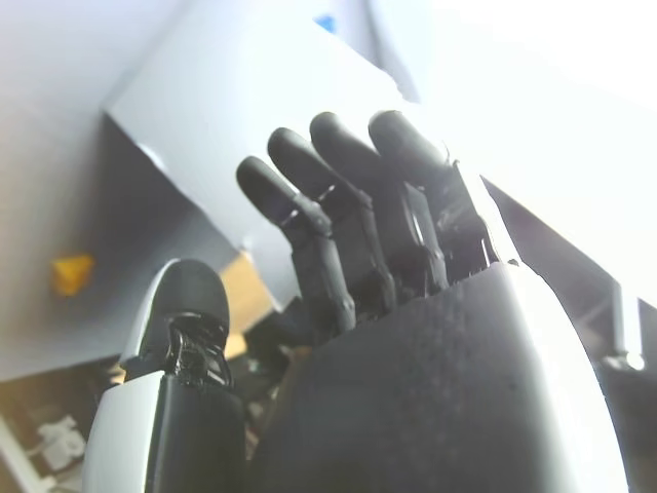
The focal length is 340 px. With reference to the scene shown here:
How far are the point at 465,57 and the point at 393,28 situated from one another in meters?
0.094

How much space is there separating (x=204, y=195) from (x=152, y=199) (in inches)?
6.87

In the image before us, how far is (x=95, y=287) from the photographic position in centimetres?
39.1

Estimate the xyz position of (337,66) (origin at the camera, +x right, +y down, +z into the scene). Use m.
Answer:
(-0.009, -0.125, 0.216)

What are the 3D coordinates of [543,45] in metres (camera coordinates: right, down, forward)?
(0.180, -0.203, 0.313)

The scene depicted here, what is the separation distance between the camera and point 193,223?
44.0 cm

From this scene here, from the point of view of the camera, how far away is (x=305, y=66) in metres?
0.221

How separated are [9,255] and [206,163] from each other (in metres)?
0.212

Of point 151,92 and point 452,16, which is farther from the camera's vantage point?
point 452,16

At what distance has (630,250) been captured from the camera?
0.432 m

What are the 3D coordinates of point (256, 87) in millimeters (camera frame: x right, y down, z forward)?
(-64, -118, 228)

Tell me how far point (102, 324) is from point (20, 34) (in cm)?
35.8

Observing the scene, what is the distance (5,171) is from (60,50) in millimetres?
98

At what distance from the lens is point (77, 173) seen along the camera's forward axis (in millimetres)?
281

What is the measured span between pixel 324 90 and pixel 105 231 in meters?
0.281

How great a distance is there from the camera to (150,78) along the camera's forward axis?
25.0 cm

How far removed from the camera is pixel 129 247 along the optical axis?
1.270 feet

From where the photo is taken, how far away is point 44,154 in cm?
25.1

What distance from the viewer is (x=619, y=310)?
0.481 meters

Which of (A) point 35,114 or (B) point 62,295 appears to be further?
(B) point 62,295

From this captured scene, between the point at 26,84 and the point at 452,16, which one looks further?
the point at 452,16
